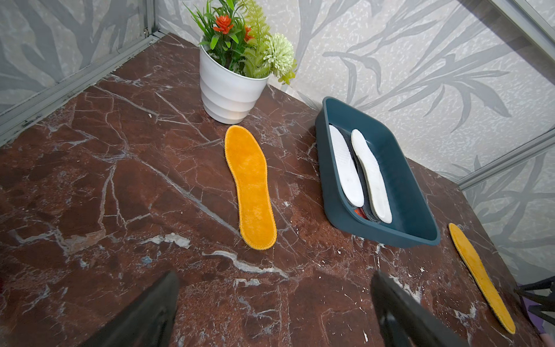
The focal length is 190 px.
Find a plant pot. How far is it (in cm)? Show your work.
Position in the image: (232, 92)
Edge pixels: (200, 79), (254, 103)
Apparent size = √((254 − 200)² + (103 − 79)²) = 59 px
Real size ≈ 10.2 cm
Depth = focal length × real size ÷ apparent size = 190 × 10.2 ÷ 59 = 32.8 cm
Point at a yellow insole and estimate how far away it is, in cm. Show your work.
Position in the image: (245, 158)
Edge pixels: (236, 189), (267, 183)
Apparent size = √((267 − 236)² + (189 − 183)²) = 32 px
Real size ≈ 5.7 cm
Depth = focal length × real size ÷ apparent size = 190 × 5.7 ÷ 32 = 33.8 cm
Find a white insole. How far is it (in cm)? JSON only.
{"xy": [349, 180], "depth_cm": 39.1}
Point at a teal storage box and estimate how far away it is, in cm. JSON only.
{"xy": [401, 235], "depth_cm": 33.0}
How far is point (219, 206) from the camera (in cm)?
29.8
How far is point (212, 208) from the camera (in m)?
0.29
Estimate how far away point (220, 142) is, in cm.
36.9
